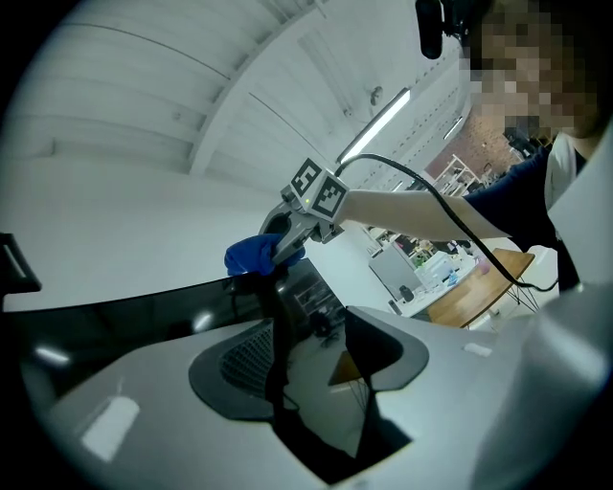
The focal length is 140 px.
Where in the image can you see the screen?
[115,315]

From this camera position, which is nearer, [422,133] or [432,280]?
[432,280]

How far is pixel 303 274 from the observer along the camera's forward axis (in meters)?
0.306

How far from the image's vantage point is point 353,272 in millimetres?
1627

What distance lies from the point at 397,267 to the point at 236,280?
222.0 cm

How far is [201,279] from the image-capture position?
53.6cm

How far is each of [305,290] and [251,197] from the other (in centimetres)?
121.1

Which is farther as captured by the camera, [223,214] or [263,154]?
[263,154]

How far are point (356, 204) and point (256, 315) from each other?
251 millimetres

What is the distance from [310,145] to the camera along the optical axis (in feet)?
4.863

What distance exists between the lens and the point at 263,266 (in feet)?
0.716

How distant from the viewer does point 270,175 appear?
1.515m

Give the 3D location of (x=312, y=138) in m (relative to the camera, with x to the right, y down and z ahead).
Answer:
(0.041, -1.160, 1.405)

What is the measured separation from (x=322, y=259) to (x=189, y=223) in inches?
42.26

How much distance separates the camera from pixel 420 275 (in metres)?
1.466

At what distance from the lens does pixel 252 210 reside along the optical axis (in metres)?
1.127

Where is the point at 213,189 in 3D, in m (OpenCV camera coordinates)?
(-0.724, -0.403, 0.938)

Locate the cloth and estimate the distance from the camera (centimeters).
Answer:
(255,254), 21.9 centimeters

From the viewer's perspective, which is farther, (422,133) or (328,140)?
(422,133)
